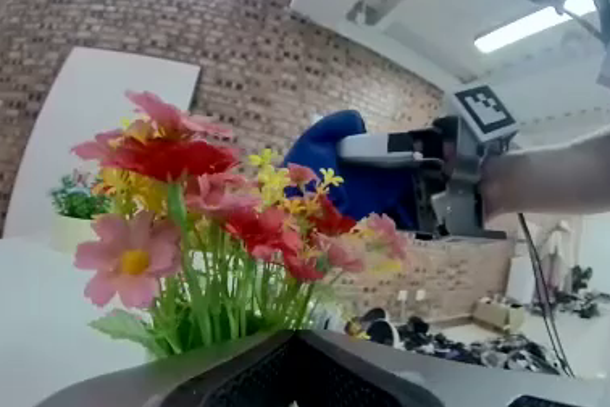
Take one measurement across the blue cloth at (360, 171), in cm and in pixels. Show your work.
True size ≈ 14.1 cm
Endpoints: (310, 129), (415, 217)
Apparent size = √((415 - 310)² + (217 - 129)²) = 137 px
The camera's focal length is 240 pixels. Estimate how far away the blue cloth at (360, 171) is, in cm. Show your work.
Depth = focal length × true size / apparent size = 240 × 14.1 / 137 = 24.7 cm
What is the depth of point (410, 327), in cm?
183.6
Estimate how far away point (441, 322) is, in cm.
217.0
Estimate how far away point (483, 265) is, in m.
2.430
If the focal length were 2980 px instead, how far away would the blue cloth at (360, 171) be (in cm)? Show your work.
Depth = focal length × true size / apparent size = 2980 × 14.1 / 137 = 306.7 cm
